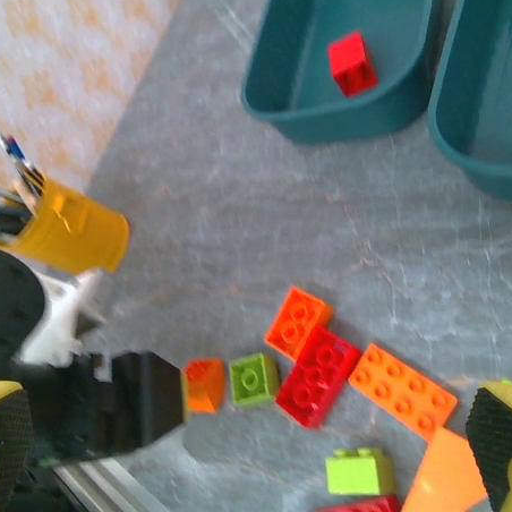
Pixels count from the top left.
Operator: Suppose you drive the end effector forward by 20 cm. Would you still come up short of the red eight-stud brick at (320, 376)? (yes/no)
Robot: no
Operator: Should you shift left or right to be lined up with the yellow pen cup at (73, 231)?
Robot: left
Operator: If the gripper moves 62 cm in the direction it points, is it still short of the yellow pen cup at (73, 231), or not? (yes/no)
Robot: no
Operator: Work out how far left or right the red eight-stud brick at (320, 376) is from the claw.
Robot: right by 5.2 cm
